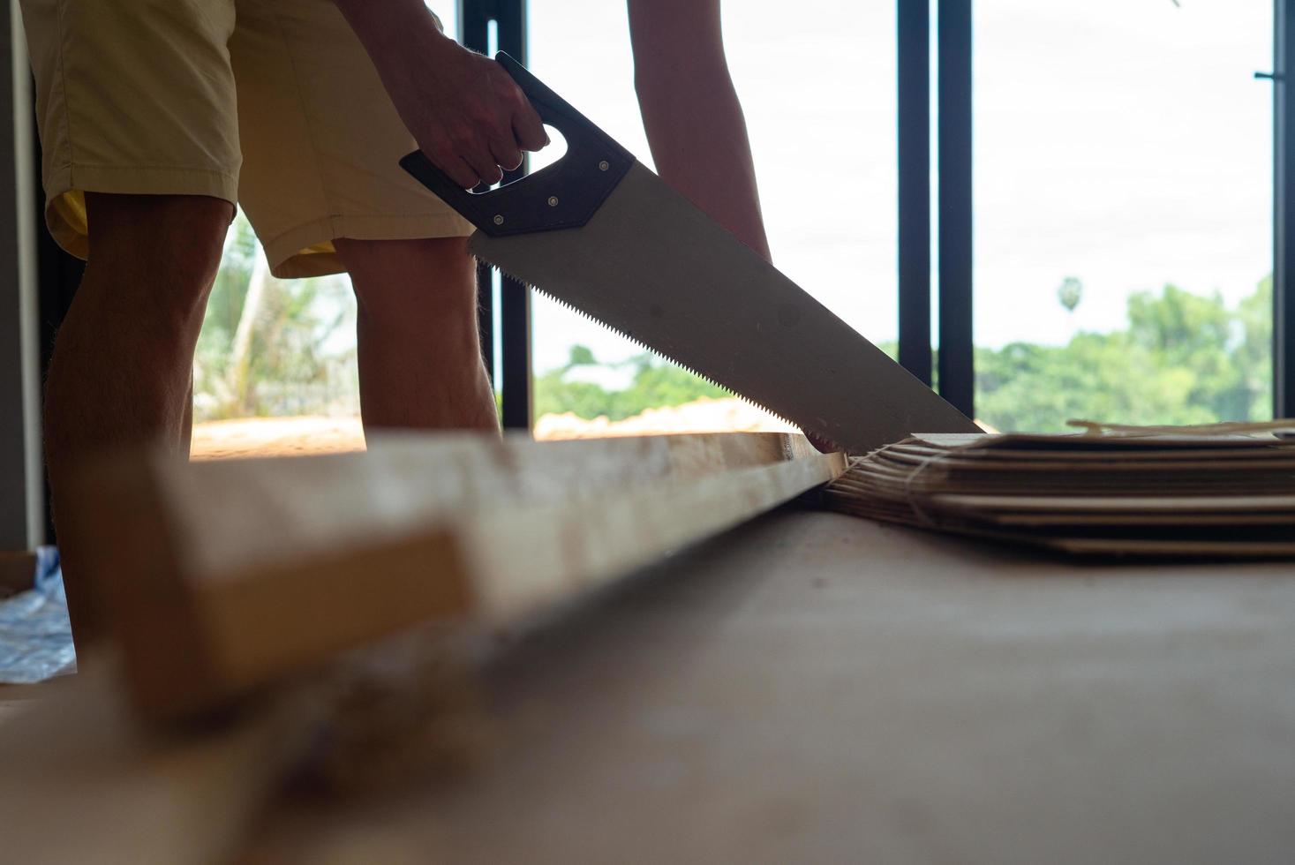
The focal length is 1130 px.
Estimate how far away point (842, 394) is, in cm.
94.1
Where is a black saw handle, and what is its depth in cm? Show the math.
Position in the image: (543, 186)
Endpoints: (441, 199), (623, 147)
Apparent size = √((623 − 441)² + (199 − 147)²) = 189 px
True size ≈ 16.0 cm
Depth = focal length × true size / apparent size = 1130 × 16.0 / 189 = 95.7 cm
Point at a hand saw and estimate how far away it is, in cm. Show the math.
Position in the image: (684, 286)
Endpoints: (412, 154), (975, 430)
Apparent size = √((975 − 412)² + (430 − 154)²) = 627 px
True size ≈ 52.9 cm
Depth = focal length × true size / apparent size = 1130 × 52.9 / 627 = 95.3 cm
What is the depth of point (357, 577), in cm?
33.3
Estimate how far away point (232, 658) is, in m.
0.319
